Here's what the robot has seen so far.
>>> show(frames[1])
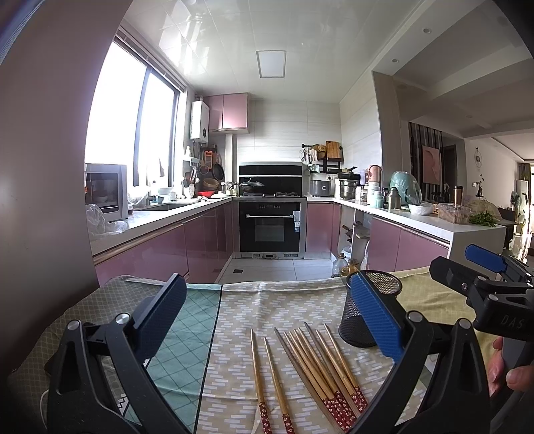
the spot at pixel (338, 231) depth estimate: 2.32 metres
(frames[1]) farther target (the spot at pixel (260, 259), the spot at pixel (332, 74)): the spot at pixel (260, 259)
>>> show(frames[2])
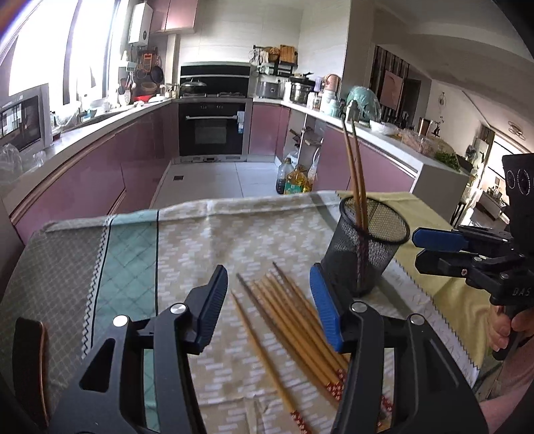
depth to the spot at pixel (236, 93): 2.17 metres
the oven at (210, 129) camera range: 2.13 metres
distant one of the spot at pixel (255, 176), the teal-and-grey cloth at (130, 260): the spot at pixel (255, 176)
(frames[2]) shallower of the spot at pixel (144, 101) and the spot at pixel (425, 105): the spot at pixel (144, 101)
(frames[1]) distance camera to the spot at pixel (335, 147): 2.85 metres
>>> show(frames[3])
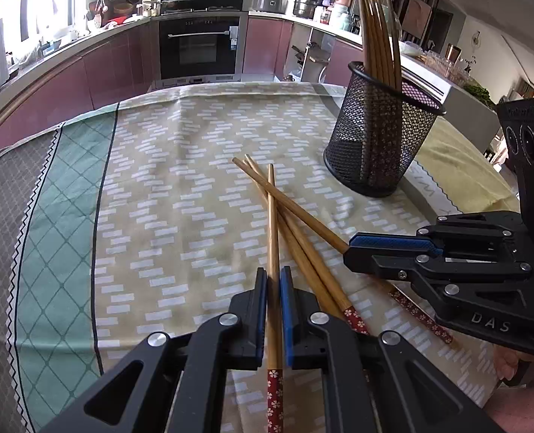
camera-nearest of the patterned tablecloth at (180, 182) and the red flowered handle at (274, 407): the red flowered handle
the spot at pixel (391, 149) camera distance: 0.16 metres
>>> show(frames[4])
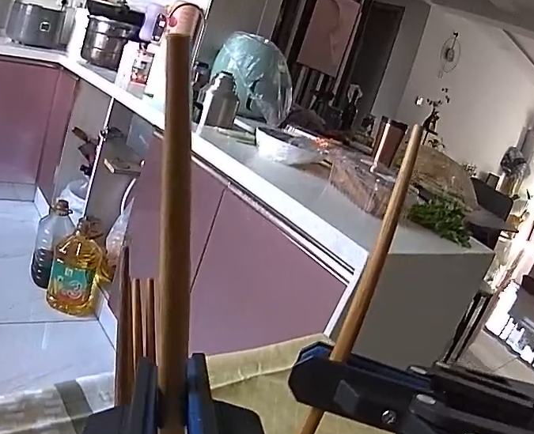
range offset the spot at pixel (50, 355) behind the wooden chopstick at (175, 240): 1.32 metres
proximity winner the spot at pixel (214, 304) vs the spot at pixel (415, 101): the spot at pixel (214, 304)
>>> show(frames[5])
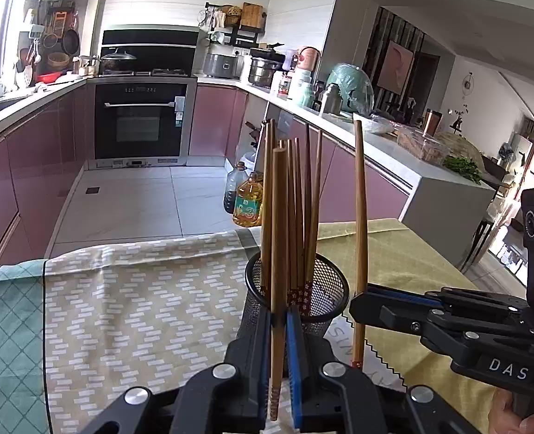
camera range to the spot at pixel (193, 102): 2.16 metres
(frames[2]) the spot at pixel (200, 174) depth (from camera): 2.09 metres
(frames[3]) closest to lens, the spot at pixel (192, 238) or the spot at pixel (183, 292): the spot at pixel (183, 292)
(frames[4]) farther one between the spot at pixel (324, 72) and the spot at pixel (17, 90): the spot at pixel (324, 72)
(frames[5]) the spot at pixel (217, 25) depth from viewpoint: 2.25 metres
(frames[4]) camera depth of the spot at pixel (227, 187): 1.12 metres
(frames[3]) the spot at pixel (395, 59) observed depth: 0.16 metres
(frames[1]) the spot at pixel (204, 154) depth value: 2.73 metres
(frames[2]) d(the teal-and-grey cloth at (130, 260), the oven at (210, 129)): 2.22 metres
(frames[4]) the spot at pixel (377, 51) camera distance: 4.40 metres
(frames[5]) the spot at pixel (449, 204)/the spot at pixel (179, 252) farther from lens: the spot at pixel (449, 204)
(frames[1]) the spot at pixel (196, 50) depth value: 1.42 metres
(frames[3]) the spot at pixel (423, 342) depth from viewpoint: 0.11 metres
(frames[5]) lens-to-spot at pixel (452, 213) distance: 0.87 metres
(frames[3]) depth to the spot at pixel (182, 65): 1.81 metres
